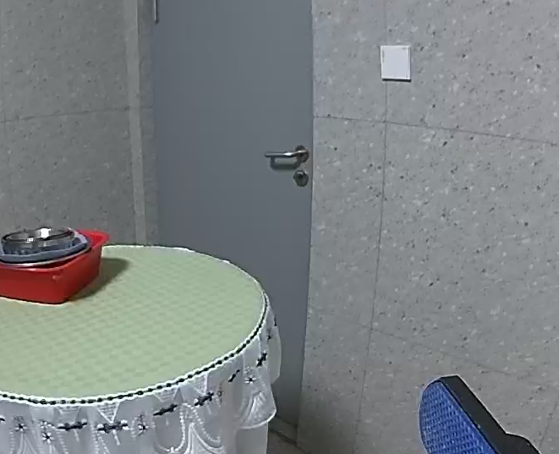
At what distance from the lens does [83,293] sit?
2.808 ft

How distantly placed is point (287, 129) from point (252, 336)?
81.9 cm

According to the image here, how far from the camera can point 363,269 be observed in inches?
52.64

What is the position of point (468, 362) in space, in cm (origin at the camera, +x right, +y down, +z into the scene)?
(45.9, 31.7, 117.9)

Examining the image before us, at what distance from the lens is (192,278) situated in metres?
0.934

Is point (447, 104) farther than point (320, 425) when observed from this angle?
No

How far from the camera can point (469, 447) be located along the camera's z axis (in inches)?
3.76

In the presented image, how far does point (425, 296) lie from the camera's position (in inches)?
48.29

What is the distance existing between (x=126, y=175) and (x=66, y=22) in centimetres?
61.2

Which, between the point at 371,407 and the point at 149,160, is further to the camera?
the point at 149,160

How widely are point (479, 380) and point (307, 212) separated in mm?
649

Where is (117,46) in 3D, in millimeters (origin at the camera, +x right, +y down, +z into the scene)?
(-565, -658, 1753)

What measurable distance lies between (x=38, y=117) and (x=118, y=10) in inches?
19.73

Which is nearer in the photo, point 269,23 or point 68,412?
point 68,412

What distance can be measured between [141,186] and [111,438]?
1.434 meters

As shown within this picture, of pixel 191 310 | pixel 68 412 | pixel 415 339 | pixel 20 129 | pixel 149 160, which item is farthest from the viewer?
pixel 149 160

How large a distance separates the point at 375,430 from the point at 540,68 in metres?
1.042

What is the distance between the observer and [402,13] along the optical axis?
1099mm

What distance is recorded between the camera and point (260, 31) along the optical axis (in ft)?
4.688

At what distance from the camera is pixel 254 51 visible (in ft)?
4.791

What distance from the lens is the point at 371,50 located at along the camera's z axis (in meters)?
1.177

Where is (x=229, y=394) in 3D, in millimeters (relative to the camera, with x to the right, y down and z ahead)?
(-66, 232, 702)

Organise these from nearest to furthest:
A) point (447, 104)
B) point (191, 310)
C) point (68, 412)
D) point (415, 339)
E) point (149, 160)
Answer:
point (68, 412)
point (191, 310)
point (447, 104)
point (415, 339)
point (149, 160)
